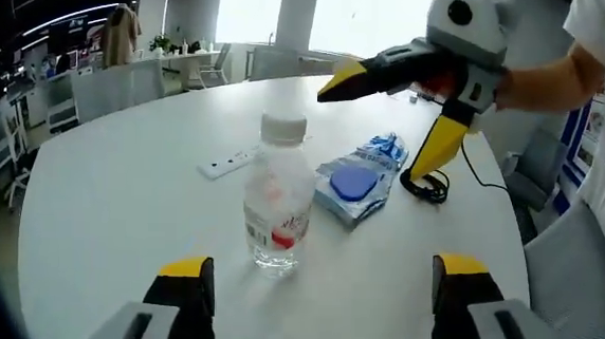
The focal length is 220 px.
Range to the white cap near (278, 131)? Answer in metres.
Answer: 0.145
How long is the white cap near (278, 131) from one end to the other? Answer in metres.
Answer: 0.030
